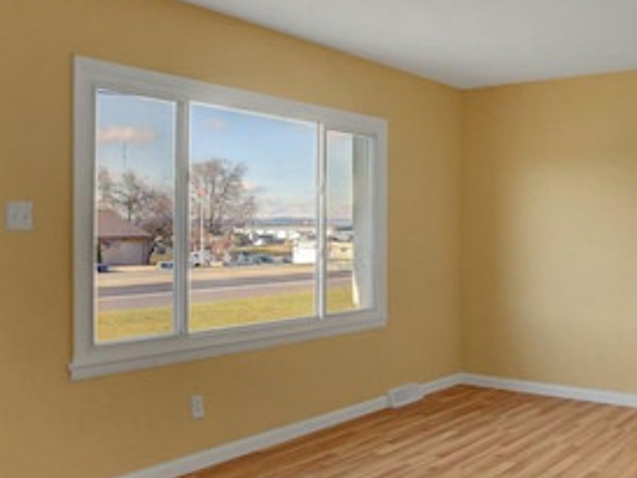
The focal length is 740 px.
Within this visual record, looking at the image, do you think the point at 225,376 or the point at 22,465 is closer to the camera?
the point at 22,465

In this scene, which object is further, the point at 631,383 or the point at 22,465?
the point at 631,383

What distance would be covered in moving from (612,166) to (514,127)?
0.98m

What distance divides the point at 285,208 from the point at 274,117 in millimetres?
627

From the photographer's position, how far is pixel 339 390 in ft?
17.7

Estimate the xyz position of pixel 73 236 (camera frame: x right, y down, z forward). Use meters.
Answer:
(-1.20, -0.01, 3.84)

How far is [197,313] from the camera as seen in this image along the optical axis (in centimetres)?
445

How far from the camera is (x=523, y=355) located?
6.37 meters

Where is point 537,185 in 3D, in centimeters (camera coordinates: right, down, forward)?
(194, -47, 630)

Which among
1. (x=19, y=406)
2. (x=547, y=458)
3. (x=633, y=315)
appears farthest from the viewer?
(x=633, y=315)

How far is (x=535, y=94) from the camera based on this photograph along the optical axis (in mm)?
6293

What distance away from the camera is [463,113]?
22.3 feet

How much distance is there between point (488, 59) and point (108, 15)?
2.85 m

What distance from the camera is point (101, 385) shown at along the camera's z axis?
12.9 ft

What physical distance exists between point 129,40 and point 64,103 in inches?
21.3

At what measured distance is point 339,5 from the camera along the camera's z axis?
14.1ft

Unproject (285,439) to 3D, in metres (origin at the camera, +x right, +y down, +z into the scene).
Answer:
(-0.20, 1.34, 4.94)

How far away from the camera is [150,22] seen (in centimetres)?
420

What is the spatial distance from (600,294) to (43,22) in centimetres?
452

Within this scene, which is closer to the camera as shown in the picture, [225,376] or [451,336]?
[225,376]

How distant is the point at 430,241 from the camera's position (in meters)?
6.41

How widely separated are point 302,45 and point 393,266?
6.27 feet

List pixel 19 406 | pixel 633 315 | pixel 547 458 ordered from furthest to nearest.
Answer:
pixel 633 315, pixel 547 458, pixel 19 406
